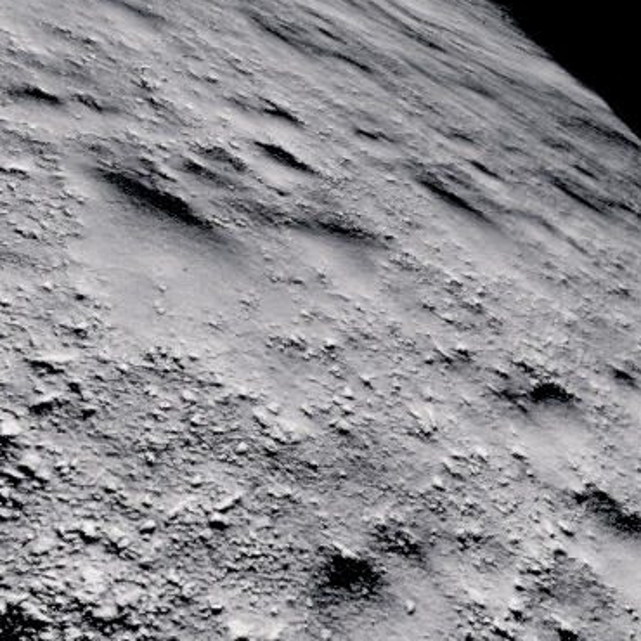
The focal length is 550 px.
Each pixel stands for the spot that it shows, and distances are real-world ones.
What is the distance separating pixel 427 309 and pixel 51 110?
346cm

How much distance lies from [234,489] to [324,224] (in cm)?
287

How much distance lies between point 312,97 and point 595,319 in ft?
14.5

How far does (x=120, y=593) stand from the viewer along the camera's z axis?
7.12ft

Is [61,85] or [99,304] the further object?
[61,85]

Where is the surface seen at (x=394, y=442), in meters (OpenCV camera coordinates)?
(0.45, 0.74, 3.48)

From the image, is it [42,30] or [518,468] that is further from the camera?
[42,30]

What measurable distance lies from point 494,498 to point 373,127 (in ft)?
18.0

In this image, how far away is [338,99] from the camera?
772cm

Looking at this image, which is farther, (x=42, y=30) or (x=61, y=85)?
(x=42, y=30)

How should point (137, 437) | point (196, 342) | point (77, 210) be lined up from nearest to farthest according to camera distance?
point (137, 437), point (196, 342), point (77, 210)

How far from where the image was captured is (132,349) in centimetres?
299

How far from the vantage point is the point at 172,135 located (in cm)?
479

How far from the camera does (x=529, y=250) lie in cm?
697

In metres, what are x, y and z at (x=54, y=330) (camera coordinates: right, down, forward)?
(-1.39, 0.05, 2.83)

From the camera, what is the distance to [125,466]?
2523 millimetres

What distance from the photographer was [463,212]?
685 centimetres

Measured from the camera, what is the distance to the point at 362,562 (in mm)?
2797

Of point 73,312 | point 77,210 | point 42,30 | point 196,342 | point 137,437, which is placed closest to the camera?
point 137,437

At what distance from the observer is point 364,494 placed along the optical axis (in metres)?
3.09

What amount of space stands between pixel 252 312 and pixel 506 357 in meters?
2.39

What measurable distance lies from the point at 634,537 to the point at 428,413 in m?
1.65

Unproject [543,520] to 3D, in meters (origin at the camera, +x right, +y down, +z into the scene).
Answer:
(1.39, 1.25, 3.64)
